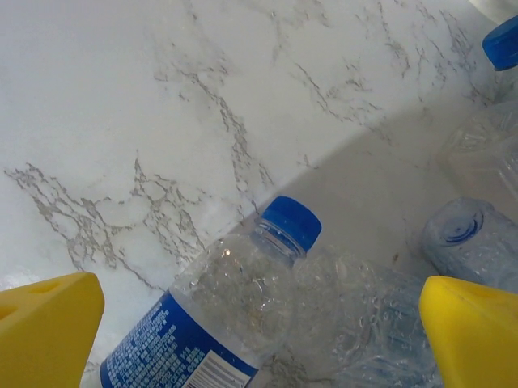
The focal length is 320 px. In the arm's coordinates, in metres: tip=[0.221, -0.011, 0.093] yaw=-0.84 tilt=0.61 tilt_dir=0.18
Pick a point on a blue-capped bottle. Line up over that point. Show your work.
Blue-capped bottle: at (235, 299)
Spot straight below the gripper: (224, 257)
Error right in the image ~ 0.003 m
Error up in the image ~ -0.016 m
Image right, in the arm's axes = (cos(yaw), sin(yaw)) = (cos(-0.84), sin(-0.84)) = (0.667, -0.745)
Image up, in the arm's axes = (-sin(yaw), cos(yaw)) = (0.745, 0.667)
Move = error right * image right + error up * image up = 0.003 * (0.667, -0.745) + (-0.016) * (0.745, 0.667) = (-0.010, -0.013) m
Target = tip + move = (0.221, -0.011) + (-0.010, -0.013) = (0.211, -0.024) m
Length of the move = sqrt((-0.010)**2 + (-0.013)**2) = 0.016 m
Lined up before the move (within 0.02 m)? 0.016 < 0.02, so yes
